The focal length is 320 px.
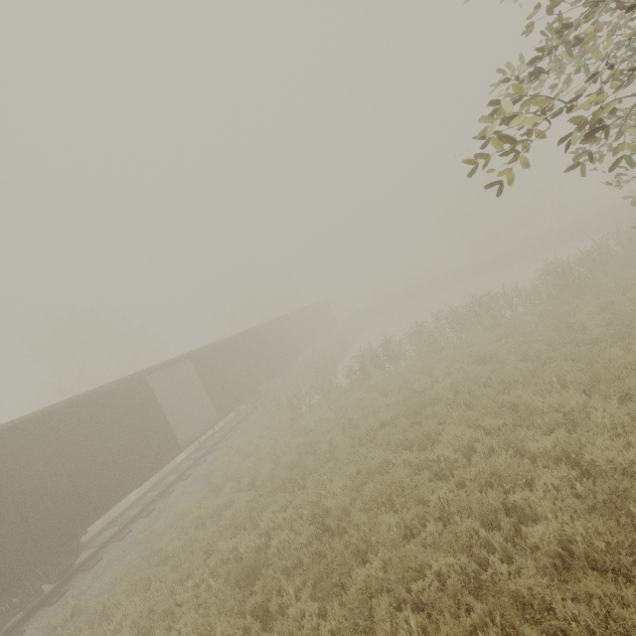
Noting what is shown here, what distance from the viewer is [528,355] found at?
10.4m

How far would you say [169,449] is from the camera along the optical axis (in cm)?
1278

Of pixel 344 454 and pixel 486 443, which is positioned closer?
pixel 486 443

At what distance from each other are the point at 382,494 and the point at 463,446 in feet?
7.31

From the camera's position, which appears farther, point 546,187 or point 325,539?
point 546,187

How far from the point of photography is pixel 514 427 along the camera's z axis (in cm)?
723

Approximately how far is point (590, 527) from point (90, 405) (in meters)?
13.2

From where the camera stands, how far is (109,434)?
11039 mm

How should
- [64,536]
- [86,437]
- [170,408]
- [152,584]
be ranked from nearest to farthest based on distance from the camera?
[152,584], [64,536], [86,437], [170,408]

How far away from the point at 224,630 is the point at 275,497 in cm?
369

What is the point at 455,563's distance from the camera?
4.62 m

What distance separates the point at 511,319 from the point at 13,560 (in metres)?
18.7

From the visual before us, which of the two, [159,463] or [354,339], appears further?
[354,339]

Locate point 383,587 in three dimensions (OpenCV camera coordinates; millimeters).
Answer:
(1046, 4335, 5109)

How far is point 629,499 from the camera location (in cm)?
437

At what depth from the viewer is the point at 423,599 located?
4293mm

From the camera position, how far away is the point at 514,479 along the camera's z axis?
5570mm

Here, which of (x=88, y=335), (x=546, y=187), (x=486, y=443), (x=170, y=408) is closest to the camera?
(x=486, y=443)

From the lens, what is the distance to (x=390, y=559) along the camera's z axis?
216 inches

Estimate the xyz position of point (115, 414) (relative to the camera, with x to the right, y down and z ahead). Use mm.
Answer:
(-7318, 3506, 11508)

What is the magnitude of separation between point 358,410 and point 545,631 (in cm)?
909

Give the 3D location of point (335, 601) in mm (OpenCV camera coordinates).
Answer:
(277, 4527, 5074)

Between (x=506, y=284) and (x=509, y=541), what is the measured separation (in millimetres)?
26215
